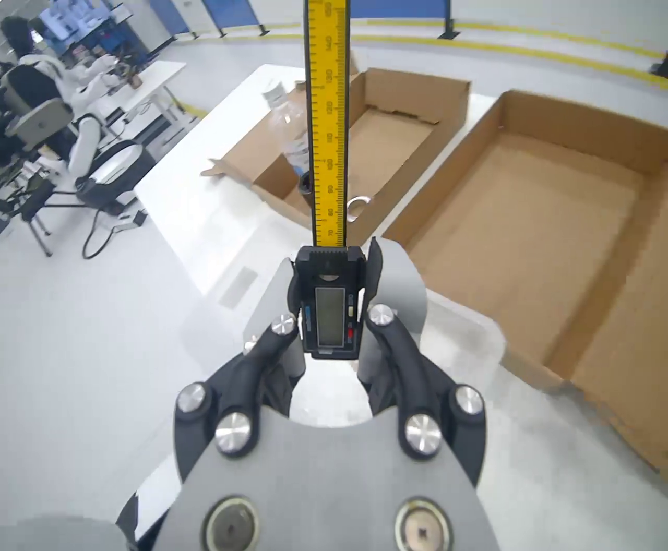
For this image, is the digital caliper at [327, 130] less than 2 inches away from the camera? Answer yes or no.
no
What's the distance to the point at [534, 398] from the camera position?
~9.3 inches
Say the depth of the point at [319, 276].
~4.6 inches
